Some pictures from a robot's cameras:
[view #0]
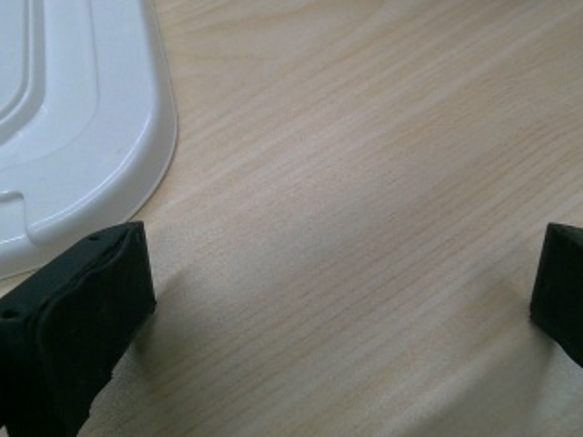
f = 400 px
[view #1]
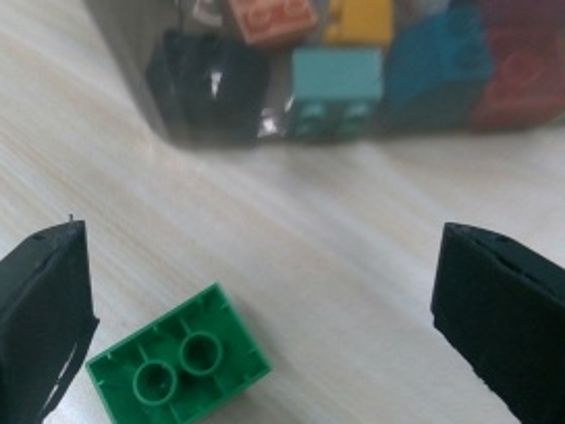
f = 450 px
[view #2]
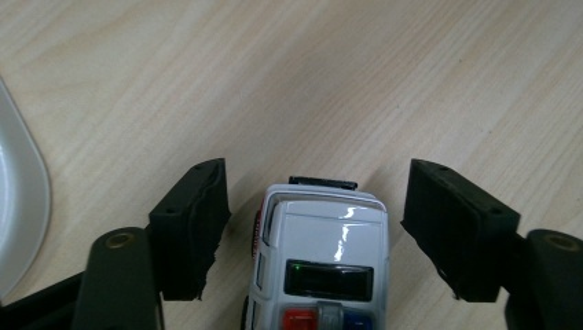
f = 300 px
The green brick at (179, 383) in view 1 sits 135 mm from the camera.
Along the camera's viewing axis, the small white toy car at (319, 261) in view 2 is 84 mm out.
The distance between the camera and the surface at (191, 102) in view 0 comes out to 128 mm.
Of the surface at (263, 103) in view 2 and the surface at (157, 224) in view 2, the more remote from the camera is the surface at (263, 103) in view 2.
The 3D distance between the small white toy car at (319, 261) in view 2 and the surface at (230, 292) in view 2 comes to 43 mm.
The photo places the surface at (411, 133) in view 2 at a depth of 121 mm.
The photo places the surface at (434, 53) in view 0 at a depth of 134 mm.
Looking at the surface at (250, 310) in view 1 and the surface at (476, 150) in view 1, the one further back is the surface at (476, 150) in view 1.
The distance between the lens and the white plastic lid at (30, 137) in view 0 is 115 mm.
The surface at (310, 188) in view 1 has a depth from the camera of 189 mm.
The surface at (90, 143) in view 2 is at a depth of 113 mm.
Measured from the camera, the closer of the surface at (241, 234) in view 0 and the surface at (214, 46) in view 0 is the surface at (241, 234) in view 0.
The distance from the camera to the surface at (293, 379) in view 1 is 157 mm.
